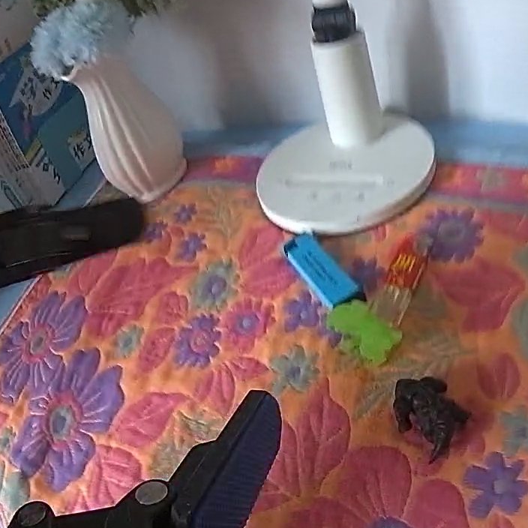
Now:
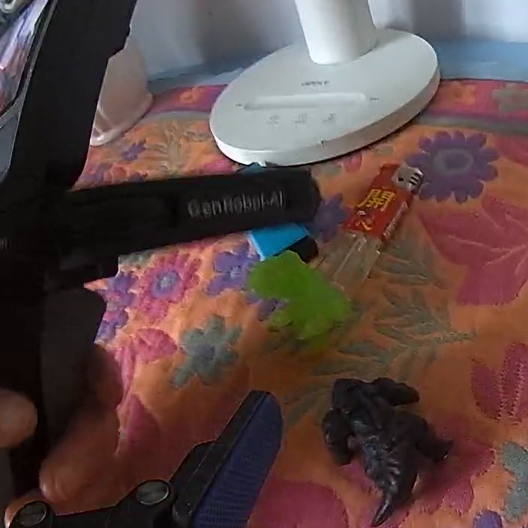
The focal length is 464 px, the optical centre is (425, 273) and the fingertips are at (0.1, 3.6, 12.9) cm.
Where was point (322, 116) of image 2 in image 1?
[352, 195]
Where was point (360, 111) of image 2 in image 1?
[381, 192]
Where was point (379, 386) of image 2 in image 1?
[426, 381]
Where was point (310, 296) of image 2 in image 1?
[375, 330]
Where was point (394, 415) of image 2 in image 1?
[438, 397]
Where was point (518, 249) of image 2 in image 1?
[500, 294]
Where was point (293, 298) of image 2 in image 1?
[363, 331]
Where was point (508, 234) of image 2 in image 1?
[493, 284]
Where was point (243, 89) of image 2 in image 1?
[280, 166]
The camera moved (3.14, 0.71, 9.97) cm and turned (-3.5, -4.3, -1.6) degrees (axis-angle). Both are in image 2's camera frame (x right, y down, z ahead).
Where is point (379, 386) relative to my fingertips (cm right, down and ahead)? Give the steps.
Match in image 1: (426, 381)
Lens distortion: small
Corrected for the turn = (426, 381) rotated by (3.5, 4.3, 1.6) degrees = (458, 352)
Parallax in x = 458 - 379 = 79 px
Pixels from centre = 458 - 425 = 33 px
Depth = (focal length * move right - pixels from centre * move ahead) / parallax = (464 * 3.14 - 33 * 9.97) / 79 = (1456.96 - 329.01) / 79 = 1127.95 / 79 = 14.3 cm
Right of the camera = (x - centre x) * depth / focal length = (379 - 425) * 14.3 / 464 = -1.4 cm
Down from the camera = (y - centre y) * depth / focal length = (386 - 273) * 14.3 / 464 = 3.5 cm
Offset = (right, down, depth) - fingertips = (-1.4, 3.5, 14.3) - (0.1, 3.6, 12.9) = (-1.5, -0.1, 1.4) cm
Between the fingers? maybe
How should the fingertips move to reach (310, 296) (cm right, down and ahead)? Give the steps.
Match in image 1: (375, 330)
Lens distortion: small
Corrected for the turn = (375, 330) rotated by (3.5, 4.3, 1.6) degrees = (409, 300)
Parallax in x = 409 - 310 = 99 px
Pixels from centre = 409 - 425 = -16 px
Depth = (focal length * move right - pixels from centre * move ahead) / parallax = (464 * 3.14 - (-16) * 9.97) / 99 = (1456.96 - (-159.52)) / 99 = 1616.48 / 99 = 16.3 cm
Right of the camera = (x - centre x) * depth / focal length = (310 - 425) * 16.3 / 464 = -4.0 cm
Down from the camera = (y - centre y) * depth / focal length = (296 - 273) * 16.3 / 464 = 0.8 cm
Offset = (right, down, depth) - fingertips = (-4.0, 0.8, 16.3) - (0.1, 3.6, 12.9) = (-4.1, -2.8, 3.4) cm
Between the fingers? no
